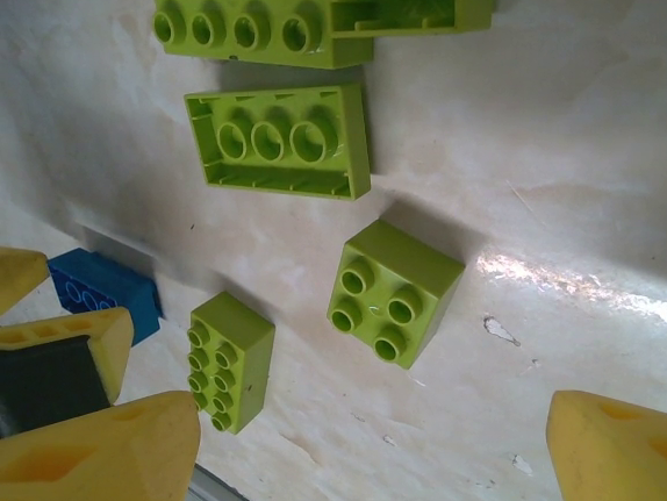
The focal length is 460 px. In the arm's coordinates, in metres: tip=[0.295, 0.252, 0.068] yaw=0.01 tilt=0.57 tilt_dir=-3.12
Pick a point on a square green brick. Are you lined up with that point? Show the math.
Square green brick: pixel (394, 292)
Spot straight below the gripper: (477, 287)
Offset right in the image ≈ -0.017 m
Offset up in the image ≈ 0.003 m
Image right, in the arm's axes = (cos(yaw), sin(yaw)) = (cos(0.01), sin(0.01)) = (1.000, 0.010)
Image up, in the arm's axes = (-sin(yaw), cos(yaw)) = (-0.010, 1.000)
Move = offset right × image right + offset up × image up = -0.017 × (1.000, 0.010) + 0.003 × (-0.010, 1.000) = (-0.017, 0.003) m
New position = tip + move = (0.295, 0.252) + (-0.017, 0.003) = (0.278, 0.255) m
Distance to move = √((-0.017)² + 0.003²) = 0.017 m
Lined up (within 0.02 m)? 0.017 < 0.02, so yes
